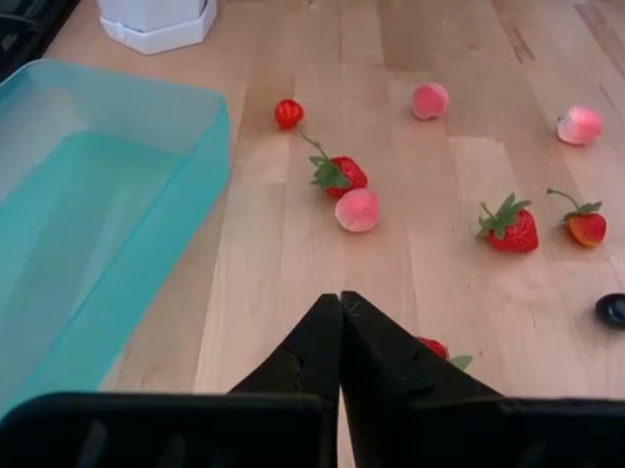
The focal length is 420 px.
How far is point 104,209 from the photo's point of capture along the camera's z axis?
13.15 inches

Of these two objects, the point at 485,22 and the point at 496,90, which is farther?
the point at 485,22

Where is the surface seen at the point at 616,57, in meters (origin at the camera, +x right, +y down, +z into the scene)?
(0.323, -0.188, 0.455)

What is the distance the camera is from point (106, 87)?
1.128 ft

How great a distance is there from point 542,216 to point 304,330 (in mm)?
309

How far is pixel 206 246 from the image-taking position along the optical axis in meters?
0.314

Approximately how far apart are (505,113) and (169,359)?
0.363 metres

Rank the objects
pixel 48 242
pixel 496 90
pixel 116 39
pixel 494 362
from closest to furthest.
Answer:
pixel 494 362 < pixel 48 242 < pixel 496 90 < pixel 116 39

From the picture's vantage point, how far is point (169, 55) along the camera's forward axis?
18.33 inches

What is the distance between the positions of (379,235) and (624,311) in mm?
160

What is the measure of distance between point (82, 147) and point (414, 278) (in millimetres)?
312

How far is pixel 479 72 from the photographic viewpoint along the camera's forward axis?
442mm

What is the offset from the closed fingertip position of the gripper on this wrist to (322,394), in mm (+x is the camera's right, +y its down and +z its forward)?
(-6, 2, -52)

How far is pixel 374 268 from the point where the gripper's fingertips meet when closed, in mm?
197

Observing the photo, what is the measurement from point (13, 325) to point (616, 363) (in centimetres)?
38.9

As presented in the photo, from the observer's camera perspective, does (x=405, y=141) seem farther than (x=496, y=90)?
No

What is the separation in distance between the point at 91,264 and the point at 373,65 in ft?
1.104

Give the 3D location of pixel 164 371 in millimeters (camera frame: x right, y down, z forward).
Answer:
(-92, 85, 258)

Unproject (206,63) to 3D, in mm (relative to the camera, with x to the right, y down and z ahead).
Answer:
(-116, -186, 456)

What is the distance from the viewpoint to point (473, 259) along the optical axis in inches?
12.10

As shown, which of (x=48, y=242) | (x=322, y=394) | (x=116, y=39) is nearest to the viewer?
(x=322, y=394)

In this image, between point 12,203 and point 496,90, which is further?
point 496,90

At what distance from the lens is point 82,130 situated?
38.6 cm

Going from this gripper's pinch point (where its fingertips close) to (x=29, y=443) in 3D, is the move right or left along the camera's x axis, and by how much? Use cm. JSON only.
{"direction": "left", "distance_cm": 3.1}

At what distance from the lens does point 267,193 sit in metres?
0.346

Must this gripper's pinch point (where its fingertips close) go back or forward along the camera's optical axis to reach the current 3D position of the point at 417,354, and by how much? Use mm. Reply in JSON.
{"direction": "back", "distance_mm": 39}

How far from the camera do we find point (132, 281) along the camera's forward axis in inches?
9.97
